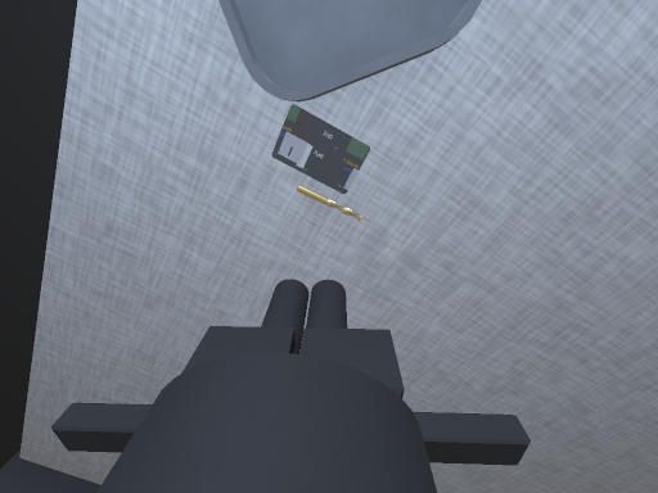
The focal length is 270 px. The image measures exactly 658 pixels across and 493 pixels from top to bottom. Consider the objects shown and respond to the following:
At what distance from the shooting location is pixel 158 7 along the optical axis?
230 mm

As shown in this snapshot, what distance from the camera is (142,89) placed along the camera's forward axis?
0.846ft

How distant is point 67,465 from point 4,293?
1742mm

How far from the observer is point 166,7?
0.753 feet

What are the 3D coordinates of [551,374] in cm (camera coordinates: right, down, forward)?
(31.2, 17.9, 38.0)

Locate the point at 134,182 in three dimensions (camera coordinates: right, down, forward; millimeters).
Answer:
(-214, -70, 298)

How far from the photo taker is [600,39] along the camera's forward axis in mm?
221

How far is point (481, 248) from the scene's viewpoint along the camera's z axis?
306 mm

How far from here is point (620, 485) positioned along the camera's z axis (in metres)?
0.483

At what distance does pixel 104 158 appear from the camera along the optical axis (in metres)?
0.289

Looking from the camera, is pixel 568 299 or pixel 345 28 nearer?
pixel 345 28

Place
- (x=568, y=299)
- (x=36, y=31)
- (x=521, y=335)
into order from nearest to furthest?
(x=568, y=299)
(x=521, y=335)
(x=36, y=31)

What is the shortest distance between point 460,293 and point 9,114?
187.1 centimetres

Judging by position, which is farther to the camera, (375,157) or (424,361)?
(424,361)

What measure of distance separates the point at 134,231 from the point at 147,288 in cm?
8.2

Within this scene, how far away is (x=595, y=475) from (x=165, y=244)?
2.599ft

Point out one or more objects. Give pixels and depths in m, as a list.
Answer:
- card [319, 149]: 0.270 m

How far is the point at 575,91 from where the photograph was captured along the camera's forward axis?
0.237 m
